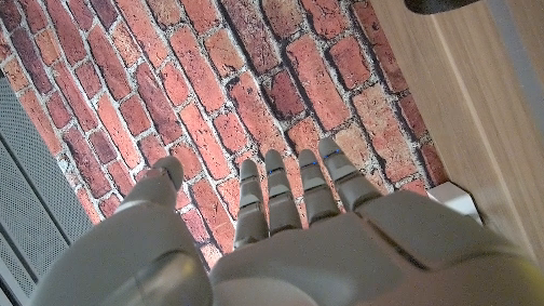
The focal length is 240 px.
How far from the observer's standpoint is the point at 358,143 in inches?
20.24

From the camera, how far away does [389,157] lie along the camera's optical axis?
20.22 inches

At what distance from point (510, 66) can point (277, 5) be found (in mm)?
377

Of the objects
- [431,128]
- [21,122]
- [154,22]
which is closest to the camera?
[431,128]

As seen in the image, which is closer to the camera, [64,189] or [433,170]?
[433,170]

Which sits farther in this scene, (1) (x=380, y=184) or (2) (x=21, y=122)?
(2) (x=21, y=122)

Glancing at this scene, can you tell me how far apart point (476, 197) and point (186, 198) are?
57.9 centimetres

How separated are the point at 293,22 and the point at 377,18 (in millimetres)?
155

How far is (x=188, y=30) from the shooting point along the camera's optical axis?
0.525 meters

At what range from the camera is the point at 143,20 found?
1.791 feet

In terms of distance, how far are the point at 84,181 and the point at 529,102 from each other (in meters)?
0.846

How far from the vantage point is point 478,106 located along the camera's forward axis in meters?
0.325

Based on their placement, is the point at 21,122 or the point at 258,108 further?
the point at 21,122

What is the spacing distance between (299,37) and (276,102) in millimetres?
122

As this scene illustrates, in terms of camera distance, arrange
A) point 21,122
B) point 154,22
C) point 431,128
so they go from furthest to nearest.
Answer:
1. point 21,122
2. point 154,22
3. point 431,128

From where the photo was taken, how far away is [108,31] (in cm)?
57.4

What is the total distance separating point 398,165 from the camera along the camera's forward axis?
514 mm

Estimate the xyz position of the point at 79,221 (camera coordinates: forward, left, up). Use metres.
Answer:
(1.214, 1.071, -0.345)

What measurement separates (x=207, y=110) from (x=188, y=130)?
2.70 inches

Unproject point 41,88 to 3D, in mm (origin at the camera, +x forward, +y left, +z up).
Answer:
(614, 632, 163)

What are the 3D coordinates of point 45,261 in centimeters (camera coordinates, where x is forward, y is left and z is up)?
(101.3, 107.7, -47.1)

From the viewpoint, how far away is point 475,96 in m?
0.325

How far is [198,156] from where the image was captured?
22.17 inches
